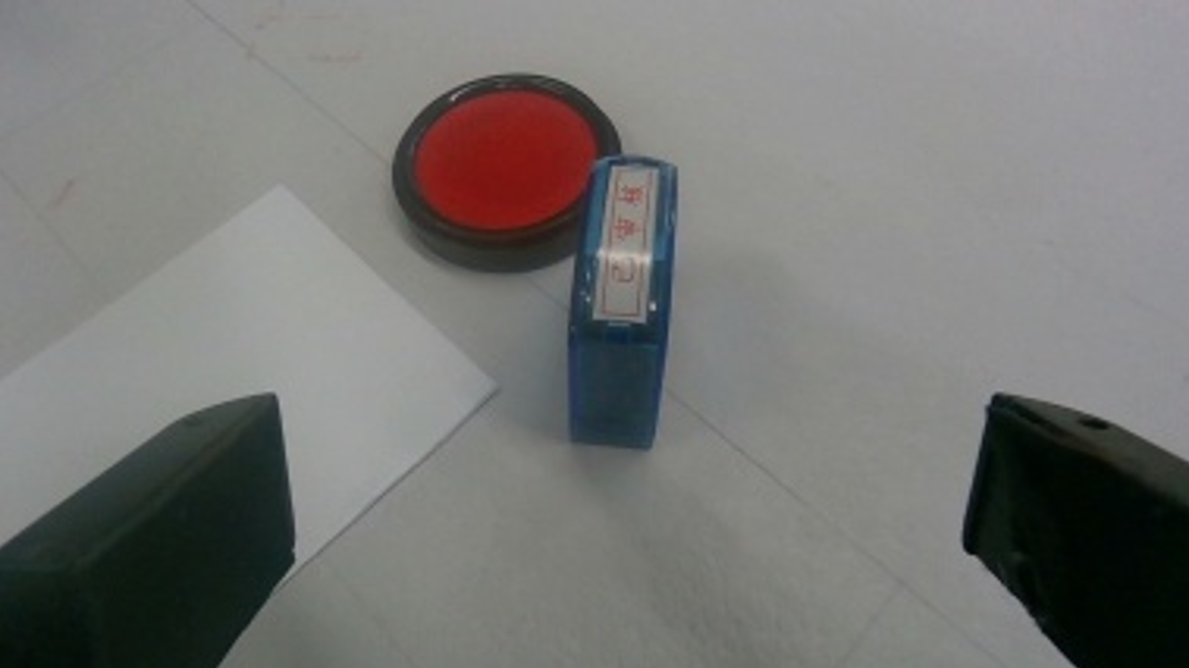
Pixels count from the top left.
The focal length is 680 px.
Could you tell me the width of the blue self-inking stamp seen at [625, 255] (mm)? 19
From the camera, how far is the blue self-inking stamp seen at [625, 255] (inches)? 5.2
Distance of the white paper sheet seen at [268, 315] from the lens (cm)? 19.9
